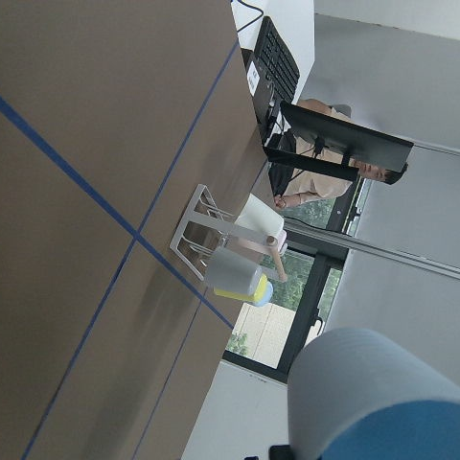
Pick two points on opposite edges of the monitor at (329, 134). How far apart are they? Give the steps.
Physical span: about 31.8 cm
Edge pixels: (286, 120), (406, 159)
Apparent span = sqrt((406 - 286)^2 + (159 - 120)^2) = 126 px
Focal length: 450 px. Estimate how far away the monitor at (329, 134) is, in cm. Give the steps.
Distance = focal length * physical span / apparent span = 450 * 31.8 / 126 = 113.6 cm
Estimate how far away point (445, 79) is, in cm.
237.0
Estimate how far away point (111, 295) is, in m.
0.641
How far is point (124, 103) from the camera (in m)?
0.538
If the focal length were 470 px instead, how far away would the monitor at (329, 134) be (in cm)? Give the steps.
Distance = focal length * physical span / apparent span = 470 * 31.8 / 126 = 118.6 cm
